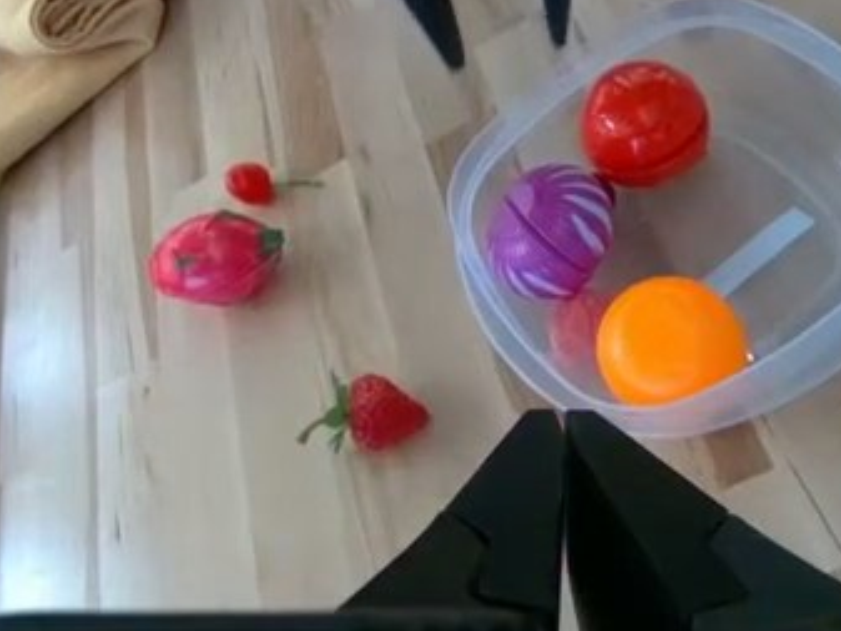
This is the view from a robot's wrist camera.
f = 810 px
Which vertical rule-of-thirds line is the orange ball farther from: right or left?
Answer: left
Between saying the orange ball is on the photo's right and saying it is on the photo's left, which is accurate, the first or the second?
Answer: the first
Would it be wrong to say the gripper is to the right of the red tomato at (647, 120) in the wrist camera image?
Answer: yes
